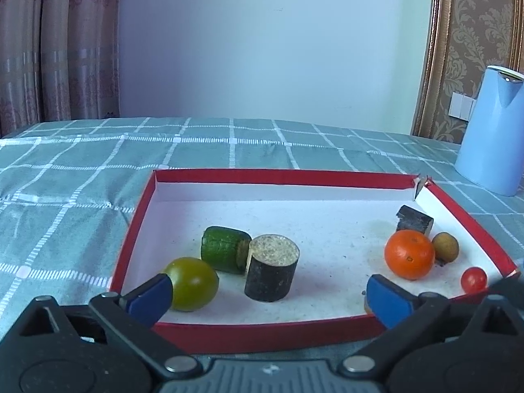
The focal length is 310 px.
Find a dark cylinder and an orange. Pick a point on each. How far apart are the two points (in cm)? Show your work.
Dark cylinder: at (273, 258), depth ~ 19.0 cm
Orange: at (409, 253), depth ~ 22.4 cm
Offset across the image ~ 11.0 cm
Depth offset = 22.4 - 19.0 = 3.4 cm
Distance = sqrt(offset across the image**2 + depth offset**2) = sqrt(11.0**2 + 3.4**2) = 11.5 cm
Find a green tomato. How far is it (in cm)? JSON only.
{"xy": [193, 279], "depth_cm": 17.5}
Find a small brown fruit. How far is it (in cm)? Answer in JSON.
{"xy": [445, 246], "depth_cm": 24.7}
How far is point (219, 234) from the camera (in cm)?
21.4
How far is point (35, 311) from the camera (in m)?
0.070
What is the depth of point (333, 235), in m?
0.279
